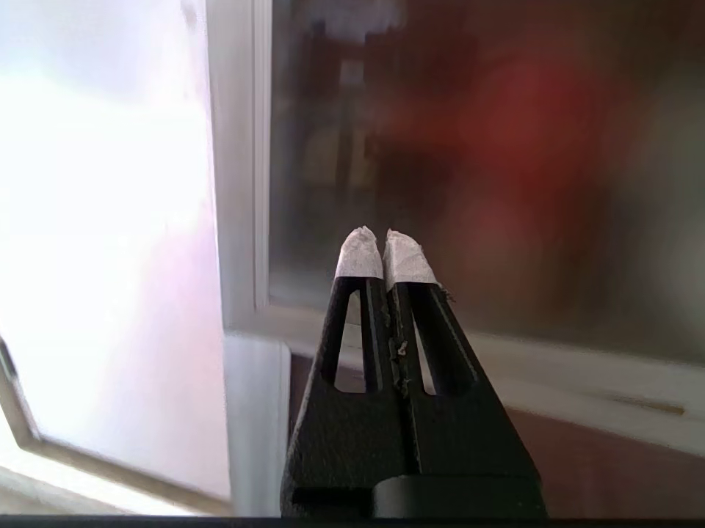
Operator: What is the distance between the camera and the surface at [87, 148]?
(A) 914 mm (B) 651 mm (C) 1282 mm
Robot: (B)
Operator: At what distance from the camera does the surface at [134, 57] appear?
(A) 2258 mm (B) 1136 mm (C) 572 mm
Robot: (C)
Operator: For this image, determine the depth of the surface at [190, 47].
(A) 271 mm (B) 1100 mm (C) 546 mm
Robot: (C)
